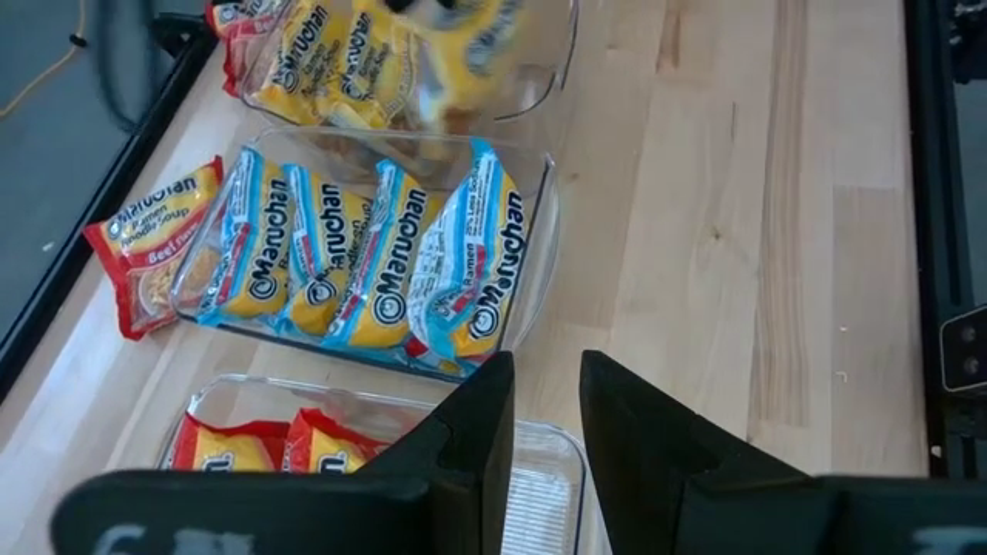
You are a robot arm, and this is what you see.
the red Maruchan packet at pixel (244,447) offset from gripper (L/R)	Left 160mm.
range to the yellow packet at pixel (367,326) from gripper tips	214mm.
the red Maruchan packet at pixel (244,447) along-axis offset from the gripper tips	143mm.
vertical error from the gripper axis to the red Maruchan packet at pixel (244,447), wrist view	Down 135mm.
